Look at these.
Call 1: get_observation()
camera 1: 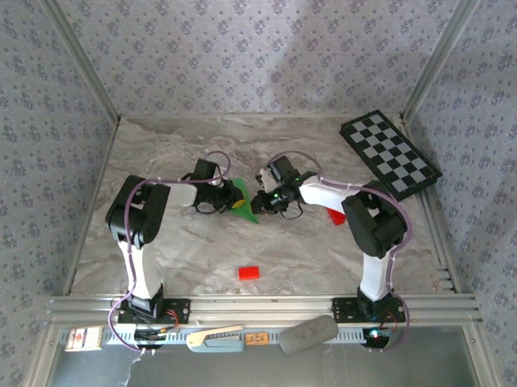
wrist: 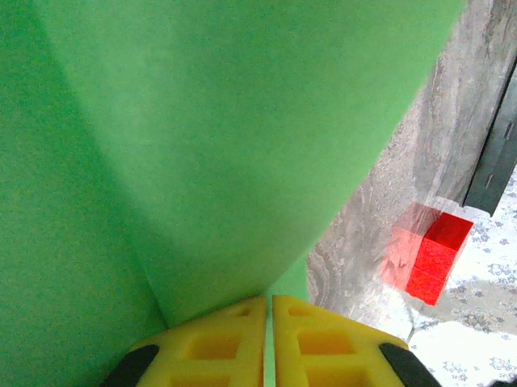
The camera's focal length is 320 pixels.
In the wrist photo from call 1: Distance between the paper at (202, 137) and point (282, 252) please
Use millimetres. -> 46 millimetres
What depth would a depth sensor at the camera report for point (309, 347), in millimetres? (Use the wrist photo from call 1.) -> 71 millimetres
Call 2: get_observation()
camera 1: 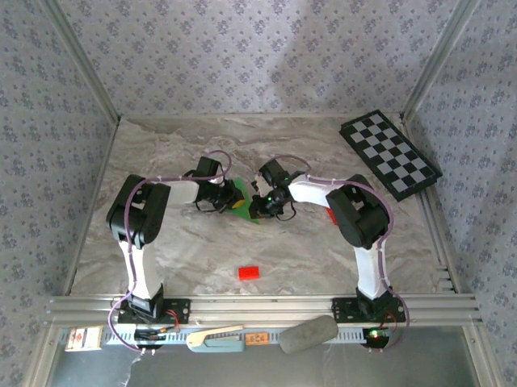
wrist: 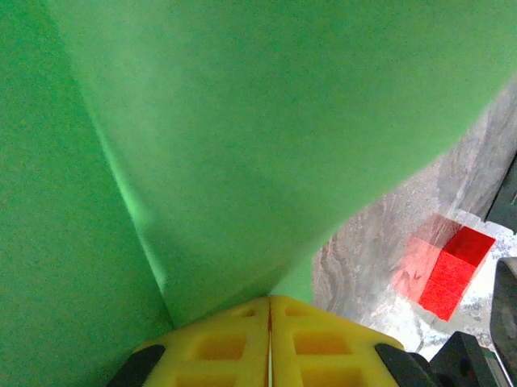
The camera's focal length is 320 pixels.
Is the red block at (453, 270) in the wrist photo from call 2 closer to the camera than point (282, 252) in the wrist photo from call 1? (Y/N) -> N
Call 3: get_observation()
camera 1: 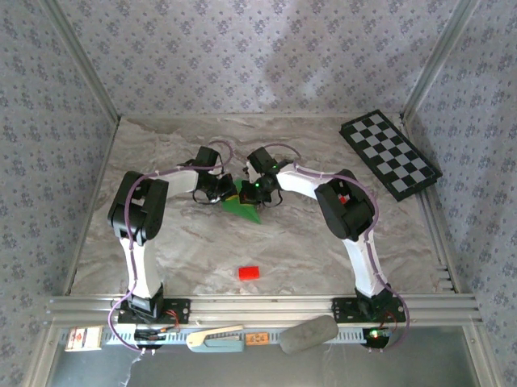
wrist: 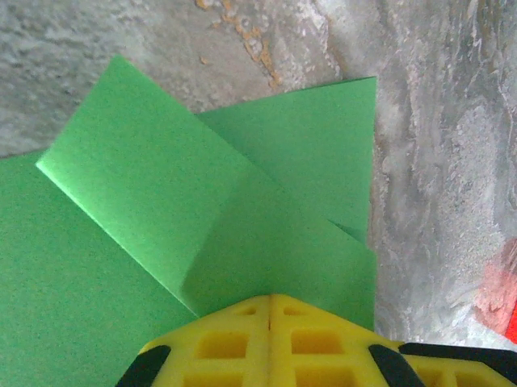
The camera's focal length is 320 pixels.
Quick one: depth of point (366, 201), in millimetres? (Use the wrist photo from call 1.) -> 142 millimetres
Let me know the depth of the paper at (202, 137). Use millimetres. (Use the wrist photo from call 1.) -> 57 millimetres
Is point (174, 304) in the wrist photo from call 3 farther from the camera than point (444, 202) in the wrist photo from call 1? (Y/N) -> N
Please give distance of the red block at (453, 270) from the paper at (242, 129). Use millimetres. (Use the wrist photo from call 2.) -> 318 millimetres
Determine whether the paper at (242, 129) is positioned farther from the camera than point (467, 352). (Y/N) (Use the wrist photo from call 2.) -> N
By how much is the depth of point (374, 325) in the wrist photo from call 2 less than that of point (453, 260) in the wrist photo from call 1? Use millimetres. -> 78 millimetres
